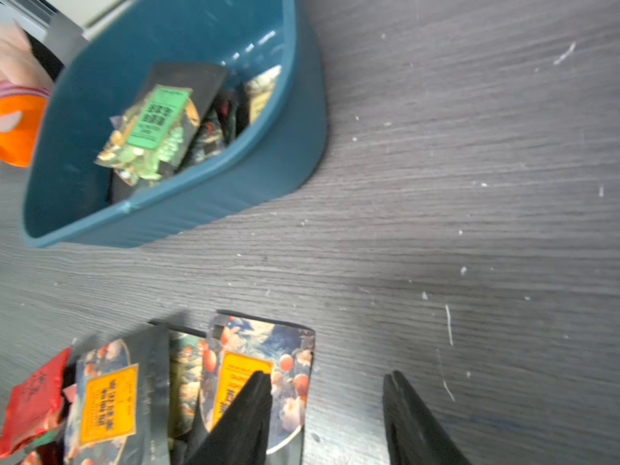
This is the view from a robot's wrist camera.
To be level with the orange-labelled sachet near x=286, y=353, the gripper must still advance 43 millimetres.
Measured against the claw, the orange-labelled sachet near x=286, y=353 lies left.
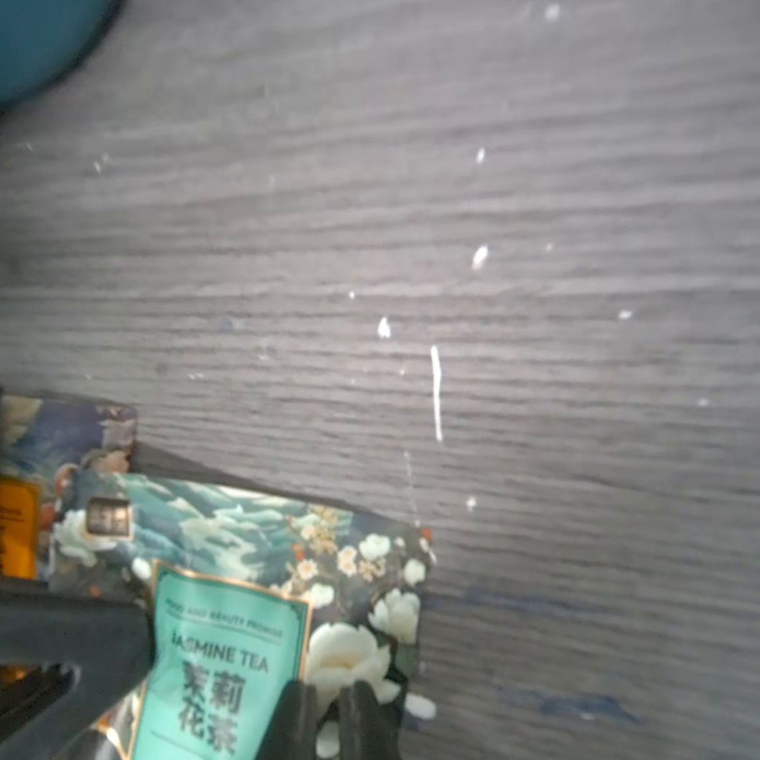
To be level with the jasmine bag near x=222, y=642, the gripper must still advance 6 millimetres.
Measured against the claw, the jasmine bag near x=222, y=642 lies left.
